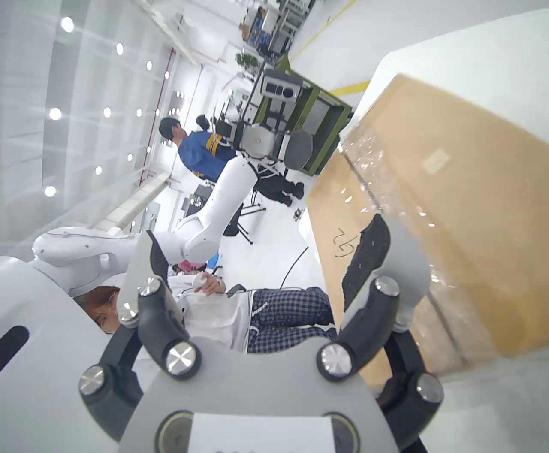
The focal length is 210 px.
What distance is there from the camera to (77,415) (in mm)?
207

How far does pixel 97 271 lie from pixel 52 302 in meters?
0.165

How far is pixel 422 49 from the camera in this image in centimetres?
41.6

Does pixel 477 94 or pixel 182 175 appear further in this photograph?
pixel 182 175

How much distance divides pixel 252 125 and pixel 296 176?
6.443ft

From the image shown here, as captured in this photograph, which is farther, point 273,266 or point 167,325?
point 273,266

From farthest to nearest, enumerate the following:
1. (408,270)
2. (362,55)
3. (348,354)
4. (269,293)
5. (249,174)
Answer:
1. (362,55)
2. (269,293)
3. (249,174)
4. (408,270)
5. (348,354)

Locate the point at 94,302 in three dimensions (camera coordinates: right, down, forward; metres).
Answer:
(-0.645, 0.320, 0.730)

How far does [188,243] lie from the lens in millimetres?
520

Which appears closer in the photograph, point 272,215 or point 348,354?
point 348,354

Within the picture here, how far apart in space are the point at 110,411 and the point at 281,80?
0.391m

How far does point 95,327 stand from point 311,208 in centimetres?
40.8

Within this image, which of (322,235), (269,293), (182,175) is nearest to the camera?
(322,235)

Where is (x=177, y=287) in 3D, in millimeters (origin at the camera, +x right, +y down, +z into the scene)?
(-400, 313, 901)

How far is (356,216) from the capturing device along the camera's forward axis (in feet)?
0.867

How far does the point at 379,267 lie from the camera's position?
0.077 meters

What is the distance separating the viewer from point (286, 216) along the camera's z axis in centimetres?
223.9

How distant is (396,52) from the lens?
1.650 ft

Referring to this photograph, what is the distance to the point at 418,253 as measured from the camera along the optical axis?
3.04 inches

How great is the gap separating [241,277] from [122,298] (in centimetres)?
289.1

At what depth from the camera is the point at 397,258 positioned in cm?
7.6

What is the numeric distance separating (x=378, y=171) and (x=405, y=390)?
240mm

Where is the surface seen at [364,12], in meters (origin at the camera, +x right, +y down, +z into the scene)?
(1.135, -2.383, 2.175)
